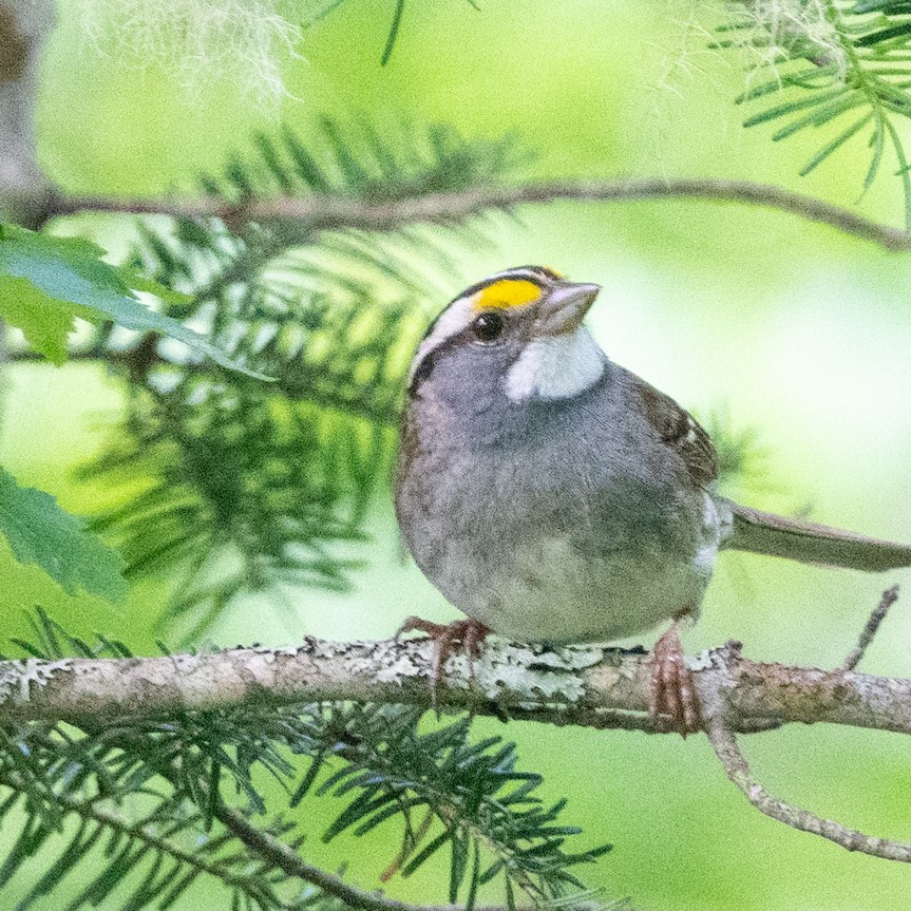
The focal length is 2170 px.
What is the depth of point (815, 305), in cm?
58.5
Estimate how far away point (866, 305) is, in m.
0.596
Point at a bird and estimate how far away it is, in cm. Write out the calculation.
Location: (572, 489)
Edge pixels: (413, 360), (702, 595)
Apparent size = √((702 - 413)² + (595 - 360)²) = 372 px
Real size ≈ 7.7 cm
Depth = focal length · real size / apparent size = 2170 · 7.7 / 372 = 44.9 cm
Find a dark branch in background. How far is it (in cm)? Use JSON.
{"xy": [593, 188], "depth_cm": 41.6}
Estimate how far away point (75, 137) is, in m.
0.478
